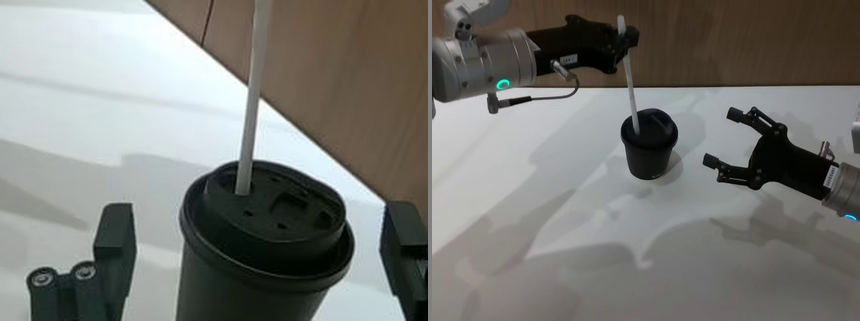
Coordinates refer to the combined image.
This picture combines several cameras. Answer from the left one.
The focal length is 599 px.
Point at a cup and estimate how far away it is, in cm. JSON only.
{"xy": [264, 256], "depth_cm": 27.1}
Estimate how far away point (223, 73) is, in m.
0.724
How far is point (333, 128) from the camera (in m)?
0.595
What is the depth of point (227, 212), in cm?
28.4
